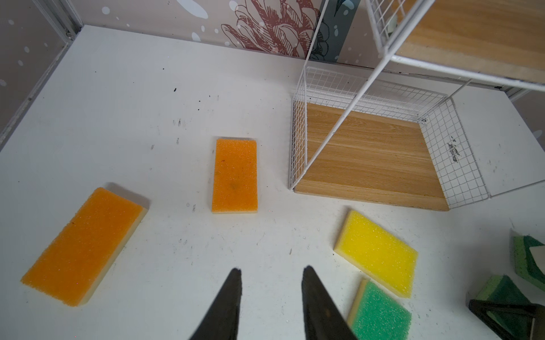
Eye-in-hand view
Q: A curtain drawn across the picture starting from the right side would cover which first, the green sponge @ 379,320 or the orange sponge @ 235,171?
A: the green sponge
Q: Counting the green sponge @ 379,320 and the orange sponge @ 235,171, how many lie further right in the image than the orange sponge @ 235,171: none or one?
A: one
